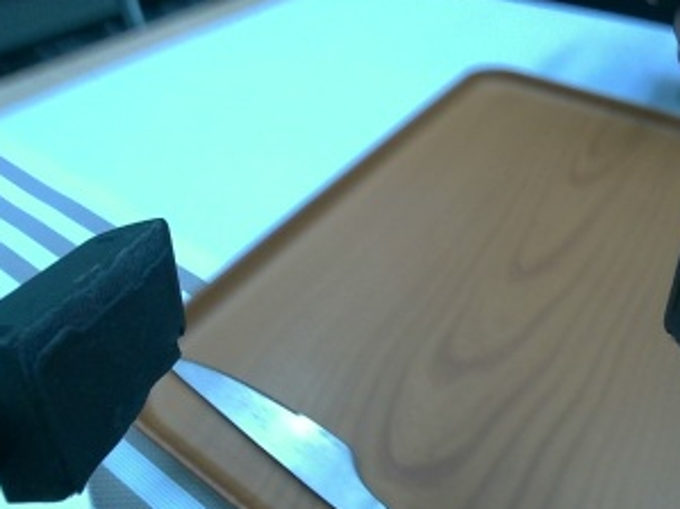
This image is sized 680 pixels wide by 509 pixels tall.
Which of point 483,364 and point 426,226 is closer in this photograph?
point 483,364

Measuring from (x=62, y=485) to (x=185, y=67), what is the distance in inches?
17.99

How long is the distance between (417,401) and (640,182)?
0.225 meters

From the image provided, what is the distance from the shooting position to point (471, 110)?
386 millimetres

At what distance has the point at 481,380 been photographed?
8.50 inches

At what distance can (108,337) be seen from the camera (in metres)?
0.070

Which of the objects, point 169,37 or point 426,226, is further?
point 169,37

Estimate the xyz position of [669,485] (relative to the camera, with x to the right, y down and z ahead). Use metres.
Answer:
(0.129, 0.090, 0.179)

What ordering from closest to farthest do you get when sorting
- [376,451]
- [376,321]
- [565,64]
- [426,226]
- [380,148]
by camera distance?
[376,451] → [376,321] → [426,226] → [380,148] → [565,64]

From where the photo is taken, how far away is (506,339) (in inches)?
9.08

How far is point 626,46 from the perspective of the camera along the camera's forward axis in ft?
1.571

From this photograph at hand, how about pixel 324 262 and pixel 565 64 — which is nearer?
pixel 324 262

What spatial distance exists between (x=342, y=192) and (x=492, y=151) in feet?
0.383

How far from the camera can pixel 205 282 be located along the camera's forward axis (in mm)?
271

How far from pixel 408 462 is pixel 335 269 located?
111 mm

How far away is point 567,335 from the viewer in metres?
0.231

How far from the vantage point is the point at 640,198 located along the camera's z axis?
0.300m

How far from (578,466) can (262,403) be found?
13.2 centimetres

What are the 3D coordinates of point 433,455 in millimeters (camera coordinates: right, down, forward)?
(38, 81, 194)

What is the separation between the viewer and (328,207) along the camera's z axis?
0.304 metres

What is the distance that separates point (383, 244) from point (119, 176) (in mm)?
189

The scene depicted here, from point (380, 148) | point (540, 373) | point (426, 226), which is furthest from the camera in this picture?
point (380, 148)

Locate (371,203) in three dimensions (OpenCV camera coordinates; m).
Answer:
(0.021, -0.032, 0.308)
